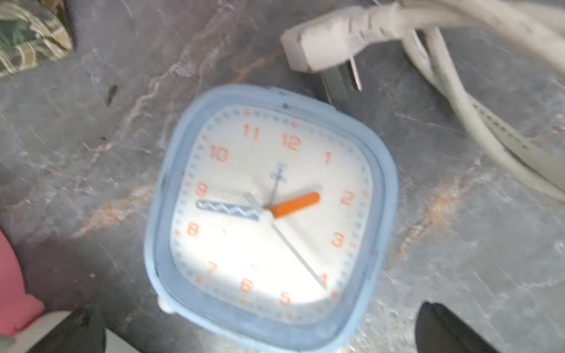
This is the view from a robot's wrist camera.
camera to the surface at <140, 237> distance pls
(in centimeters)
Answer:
17.3
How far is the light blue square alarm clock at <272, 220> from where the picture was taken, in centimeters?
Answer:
14.0
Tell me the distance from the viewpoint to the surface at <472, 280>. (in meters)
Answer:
0.167
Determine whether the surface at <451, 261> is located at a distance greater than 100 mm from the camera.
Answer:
yes
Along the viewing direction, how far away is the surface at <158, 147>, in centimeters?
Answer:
16.7
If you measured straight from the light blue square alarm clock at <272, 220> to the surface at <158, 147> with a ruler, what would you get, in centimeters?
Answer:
7.2
